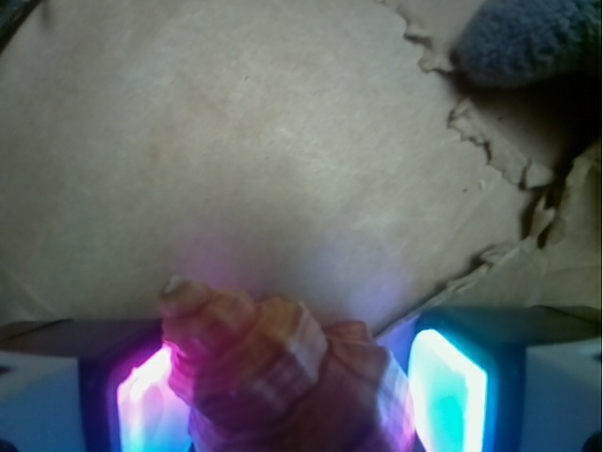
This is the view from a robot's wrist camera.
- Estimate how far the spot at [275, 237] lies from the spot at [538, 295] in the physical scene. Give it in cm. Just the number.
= 5.9
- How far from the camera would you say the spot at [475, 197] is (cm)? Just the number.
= 6.2
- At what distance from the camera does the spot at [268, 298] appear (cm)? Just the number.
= 6.3
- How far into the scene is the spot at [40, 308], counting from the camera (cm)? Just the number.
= 6.0
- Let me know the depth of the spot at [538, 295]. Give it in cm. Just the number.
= 6.4
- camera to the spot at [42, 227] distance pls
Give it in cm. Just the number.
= 5.9
